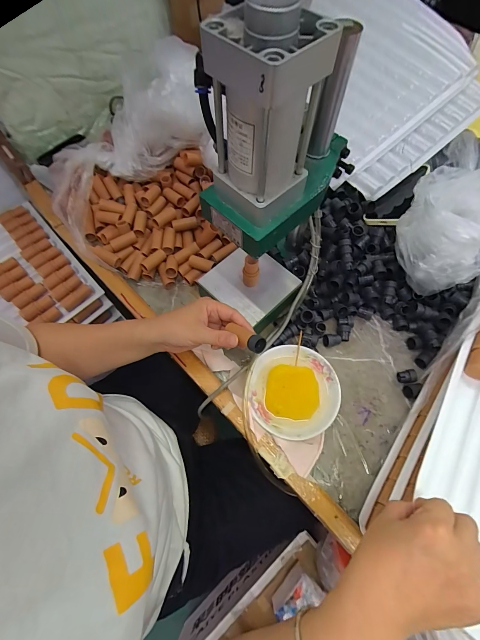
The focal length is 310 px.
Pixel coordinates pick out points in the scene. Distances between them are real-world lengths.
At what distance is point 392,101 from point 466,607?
2.273 feet

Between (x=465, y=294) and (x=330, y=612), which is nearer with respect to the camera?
(x=330, y=612)

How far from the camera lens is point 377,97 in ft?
1.84

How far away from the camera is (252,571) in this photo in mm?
753

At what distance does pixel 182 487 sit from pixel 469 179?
54.4 centimetres

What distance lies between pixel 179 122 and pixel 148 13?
265 mm

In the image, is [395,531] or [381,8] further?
[381,8]

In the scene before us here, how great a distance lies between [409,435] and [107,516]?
0.39 metres

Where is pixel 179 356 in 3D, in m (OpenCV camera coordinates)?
(-0.092, 0.055, 0.466)

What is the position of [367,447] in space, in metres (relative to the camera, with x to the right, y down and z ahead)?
(0.183, 0.182, 0.439)

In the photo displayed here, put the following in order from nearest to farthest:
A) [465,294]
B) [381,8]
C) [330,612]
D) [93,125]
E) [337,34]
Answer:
[337,34] → [330,612] → [465,294] → [381,8] → [93,125]

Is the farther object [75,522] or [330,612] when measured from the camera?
[330,612]

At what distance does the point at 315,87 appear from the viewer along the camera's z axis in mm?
237

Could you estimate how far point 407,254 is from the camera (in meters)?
0.44

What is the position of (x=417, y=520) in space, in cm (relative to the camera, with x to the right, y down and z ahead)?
(14.2, 16.0, 24.4)

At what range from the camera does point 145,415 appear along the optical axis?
0.44 m

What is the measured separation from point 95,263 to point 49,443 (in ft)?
1.22

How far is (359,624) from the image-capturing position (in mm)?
229

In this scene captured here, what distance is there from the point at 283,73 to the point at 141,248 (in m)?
0.42

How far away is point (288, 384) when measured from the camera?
1.483 ft

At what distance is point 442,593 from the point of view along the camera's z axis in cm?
22.5

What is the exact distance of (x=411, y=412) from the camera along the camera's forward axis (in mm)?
438

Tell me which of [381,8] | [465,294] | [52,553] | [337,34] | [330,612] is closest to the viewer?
[52,553]
